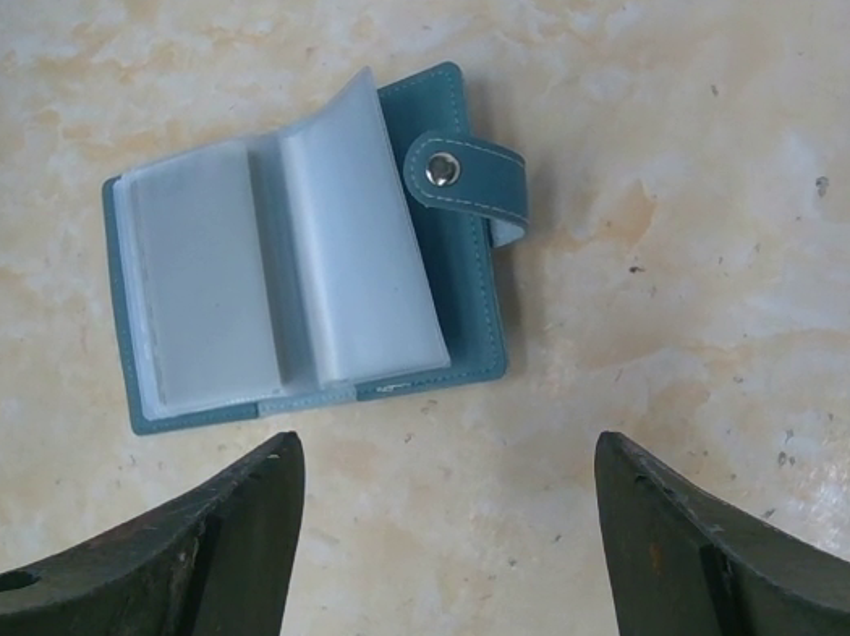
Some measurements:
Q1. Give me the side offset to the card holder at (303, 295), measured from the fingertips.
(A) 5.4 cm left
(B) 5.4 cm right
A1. A

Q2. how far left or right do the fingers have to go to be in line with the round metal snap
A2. 0.4 cm left.

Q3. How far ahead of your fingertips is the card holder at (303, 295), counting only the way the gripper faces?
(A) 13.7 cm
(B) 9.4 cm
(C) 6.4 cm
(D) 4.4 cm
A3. B

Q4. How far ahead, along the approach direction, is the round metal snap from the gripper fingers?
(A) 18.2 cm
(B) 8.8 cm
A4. B

